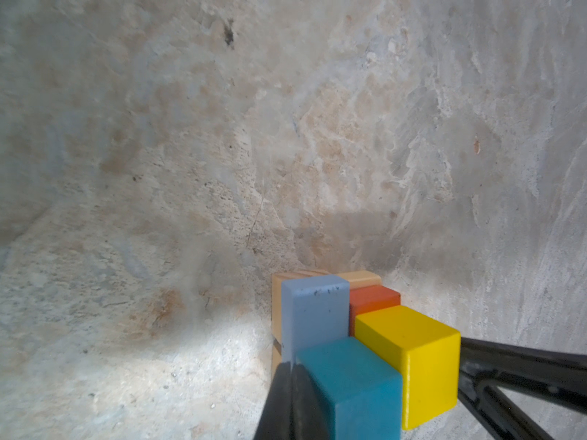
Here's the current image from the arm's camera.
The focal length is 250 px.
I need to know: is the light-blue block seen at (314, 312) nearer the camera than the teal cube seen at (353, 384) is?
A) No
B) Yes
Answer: A)
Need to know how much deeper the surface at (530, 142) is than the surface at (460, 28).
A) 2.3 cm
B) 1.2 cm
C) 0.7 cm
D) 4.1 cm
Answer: D)
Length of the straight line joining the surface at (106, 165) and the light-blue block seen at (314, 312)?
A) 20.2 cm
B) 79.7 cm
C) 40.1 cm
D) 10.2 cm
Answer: D)
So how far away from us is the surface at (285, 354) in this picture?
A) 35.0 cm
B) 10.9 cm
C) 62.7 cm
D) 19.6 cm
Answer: B)
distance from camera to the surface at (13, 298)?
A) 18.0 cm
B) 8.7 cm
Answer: B)
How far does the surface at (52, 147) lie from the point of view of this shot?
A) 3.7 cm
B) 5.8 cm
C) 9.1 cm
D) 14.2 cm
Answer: C)
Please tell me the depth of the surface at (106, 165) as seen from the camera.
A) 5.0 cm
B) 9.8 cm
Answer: B)
